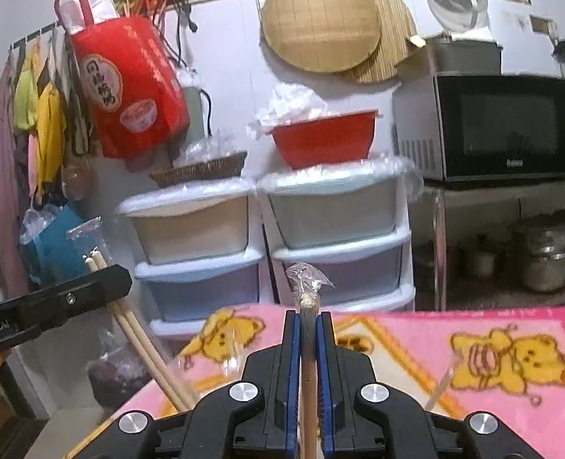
[request] In the actual world, pixel 25,88 is how far from pixel 104,88 in centimetres? Answer in JSON.
[reply] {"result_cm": 49.1}
[request] What's the camera-distance offset of pixel 19,130 beyond pixel 104,88 in centimetres? Answer in JSON.
[reply] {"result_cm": 16.5}
[request] Q: distance between pixel 19,130 and pixel 360,91 in centimetres? Answer in JSON.
[reply] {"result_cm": 118.7}
[request] In the actual world, pixel 524,258 is how far from pixel 368,122 in centimetres? Answer in JSON.
[reply] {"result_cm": 62.8}
[request] Checking: how far is pixel 524,258 from my camera right now in centimetres? Answer in JSON.
[reply] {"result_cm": 87.5}
[request] What depth would a depth sensor at the camera report for pixel 360,91 in centimetres? Answer in JSON.
[reply] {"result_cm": 105.4}
